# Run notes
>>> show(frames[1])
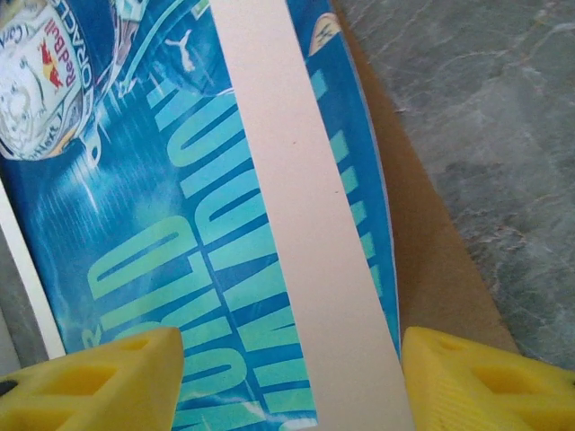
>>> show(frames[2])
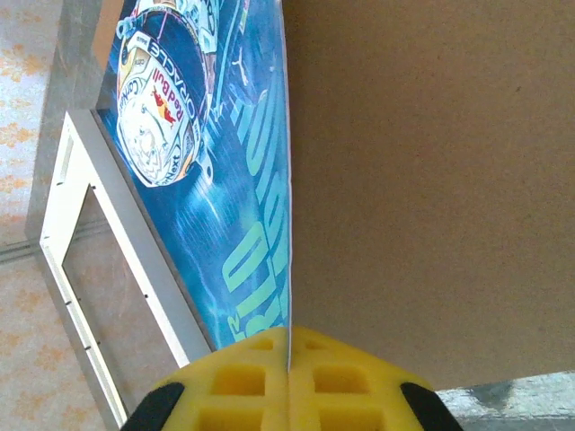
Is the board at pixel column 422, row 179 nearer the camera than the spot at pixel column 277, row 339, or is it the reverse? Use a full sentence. In the comparison between the board at pixel column 422, row 179 and the spot at pixel column 277, row 339, the closer to the camera is the spot at pixel column 277, row 339.
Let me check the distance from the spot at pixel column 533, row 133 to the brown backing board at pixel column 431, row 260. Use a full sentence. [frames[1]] The real-world distance between the spot at pixel column 533, row 133 and the brown backing board at pixel column 431, row 260 is approximately 2.4 inches.
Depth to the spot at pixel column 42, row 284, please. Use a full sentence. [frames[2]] The camera is separated from the spot at pixel column 42, row 284 by 32.9 inches.
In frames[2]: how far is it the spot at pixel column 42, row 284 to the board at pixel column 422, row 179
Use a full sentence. A string stretched from the spot at pixel column 42, row 284 to the board at pixel column 422, row 179 would measure 37.7 inches.
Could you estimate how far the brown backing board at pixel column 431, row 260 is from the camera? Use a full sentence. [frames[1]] The brown backing board at pixel column 431, row 260 has a depth from the camera of 5.7 inches.
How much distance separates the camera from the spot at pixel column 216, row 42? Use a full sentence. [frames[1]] Measured from the camera, the spot at pixel column 216, row 42 is 7.1 inches away.
